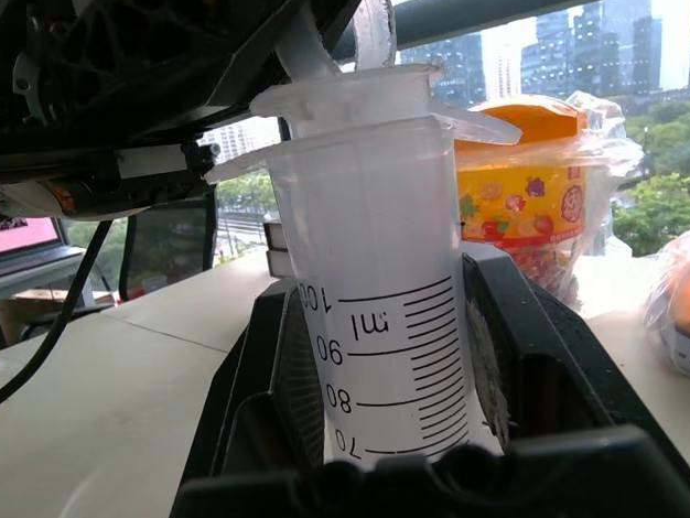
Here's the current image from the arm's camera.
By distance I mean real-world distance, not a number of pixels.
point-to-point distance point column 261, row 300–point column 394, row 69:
4.9 cm
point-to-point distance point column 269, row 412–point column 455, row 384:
4.0 cm
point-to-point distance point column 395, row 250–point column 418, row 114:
2.5 cm
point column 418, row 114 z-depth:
7.7 cm
